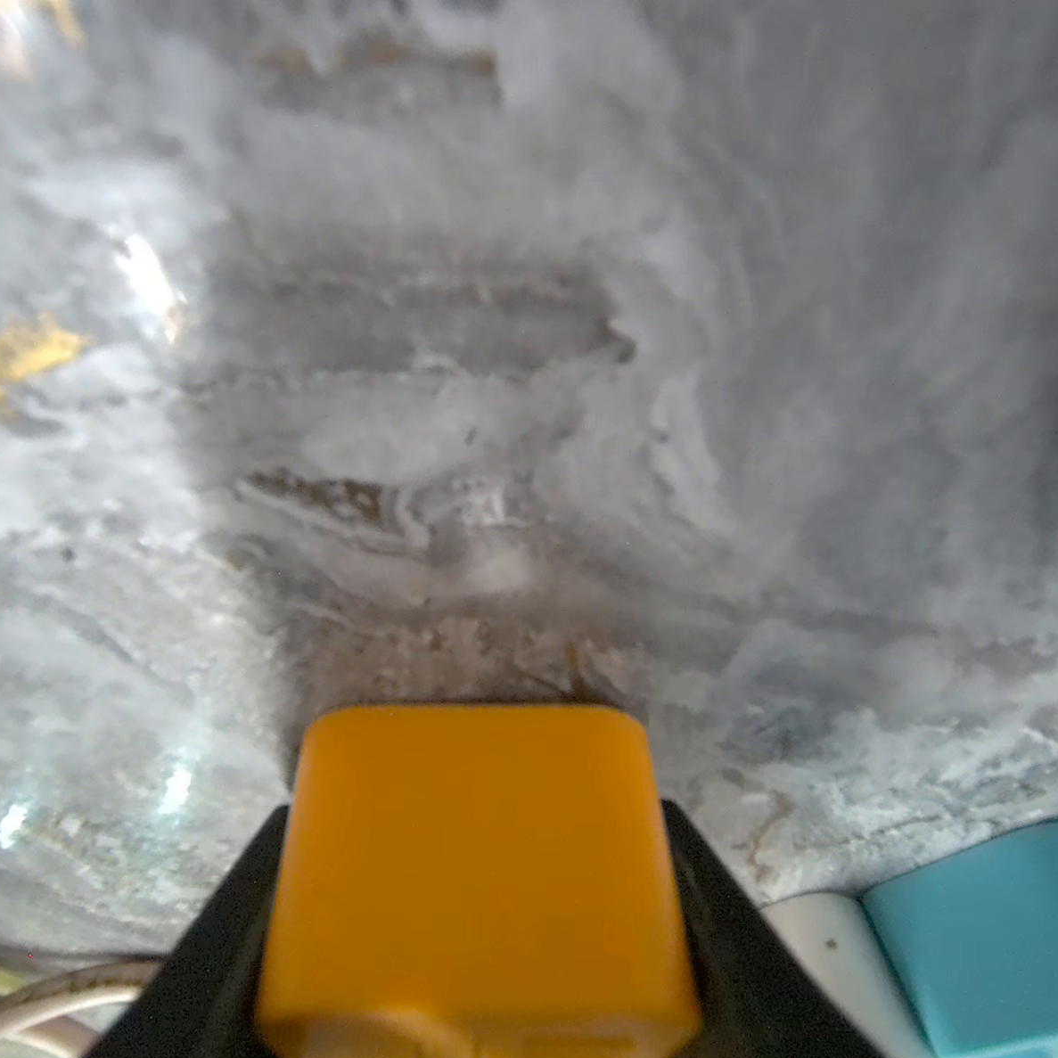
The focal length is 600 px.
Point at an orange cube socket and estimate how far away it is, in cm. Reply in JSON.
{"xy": [480, 926], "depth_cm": 6.5}
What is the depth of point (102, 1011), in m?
0.16
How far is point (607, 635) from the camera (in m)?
0.08
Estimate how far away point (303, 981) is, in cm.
6.3
